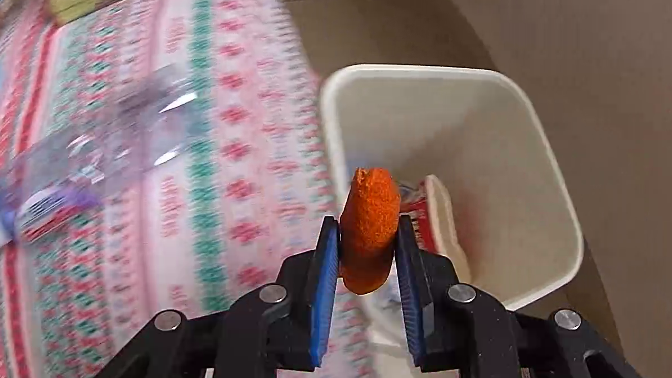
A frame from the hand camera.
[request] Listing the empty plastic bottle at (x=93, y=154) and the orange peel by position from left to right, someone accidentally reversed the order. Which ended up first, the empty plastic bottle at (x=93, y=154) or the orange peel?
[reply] The orange peel.
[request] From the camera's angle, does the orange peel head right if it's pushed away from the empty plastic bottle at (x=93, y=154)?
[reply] Yes.
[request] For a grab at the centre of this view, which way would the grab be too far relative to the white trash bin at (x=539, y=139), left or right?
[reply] Left.
